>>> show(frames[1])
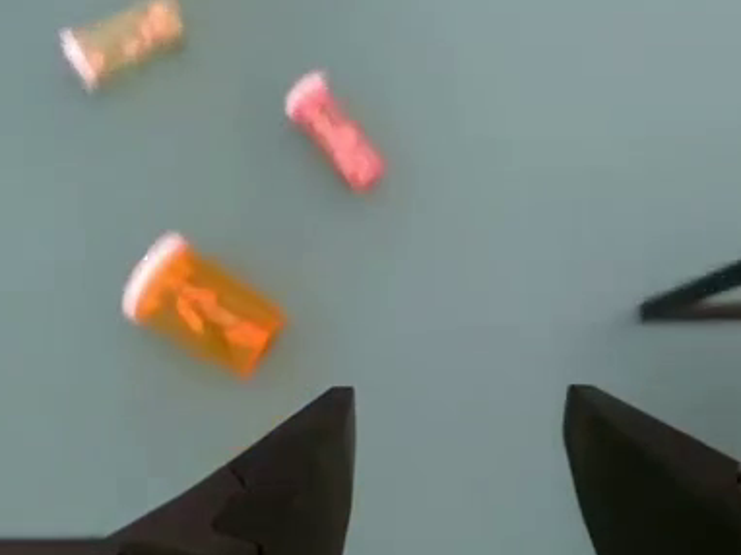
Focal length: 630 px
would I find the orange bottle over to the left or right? left
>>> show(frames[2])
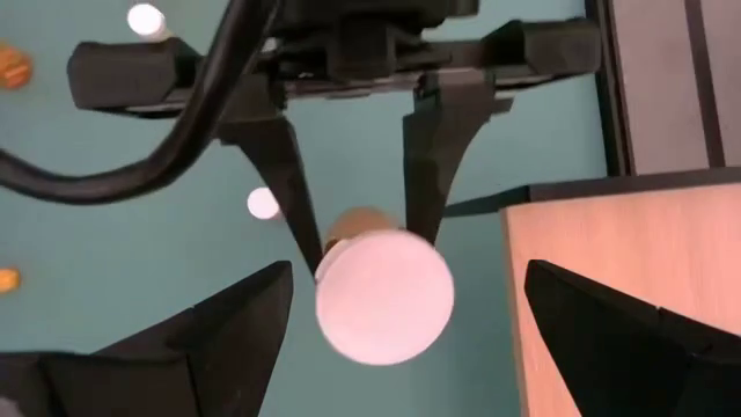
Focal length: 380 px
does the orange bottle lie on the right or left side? left
